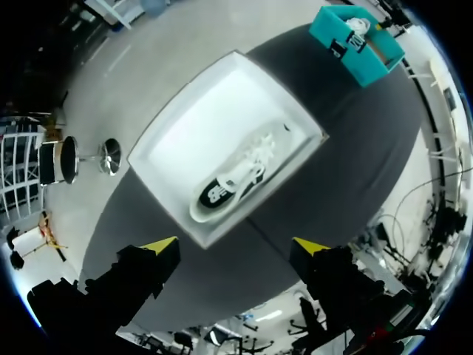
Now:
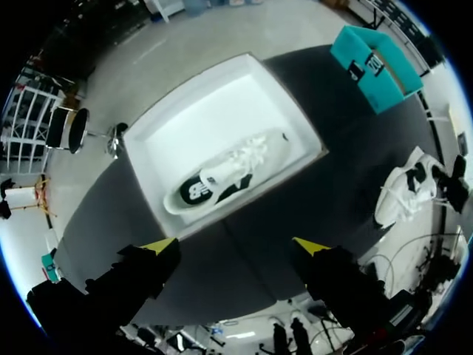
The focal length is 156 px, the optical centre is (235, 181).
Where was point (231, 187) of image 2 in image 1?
[250, 185]
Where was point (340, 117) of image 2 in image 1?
[331, 98]
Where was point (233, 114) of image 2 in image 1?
[232, 113]
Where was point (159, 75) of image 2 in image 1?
[137, 83]
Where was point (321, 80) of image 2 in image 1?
[308, 64]
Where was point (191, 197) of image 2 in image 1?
[212, 201]
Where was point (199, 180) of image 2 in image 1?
[216, 184]
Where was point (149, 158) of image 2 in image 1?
[158, 172]
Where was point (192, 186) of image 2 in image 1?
[210, 191]
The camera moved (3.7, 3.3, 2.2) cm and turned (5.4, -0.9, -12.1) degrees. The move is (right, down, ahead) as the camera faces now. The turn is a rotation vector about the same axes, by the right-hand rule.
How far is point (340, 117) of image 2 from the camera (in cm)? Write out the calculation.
Same point in image 1: (331, 98)
Lens distortion: too large to triangulate
Depth by eye ≈ 35.2 cm
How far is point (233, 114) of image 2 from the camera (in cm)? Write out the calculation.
Same point in image 1: (232, 113)
Lens distortion: too large to triangulate
Depth by eye ≈ 37.6 cm
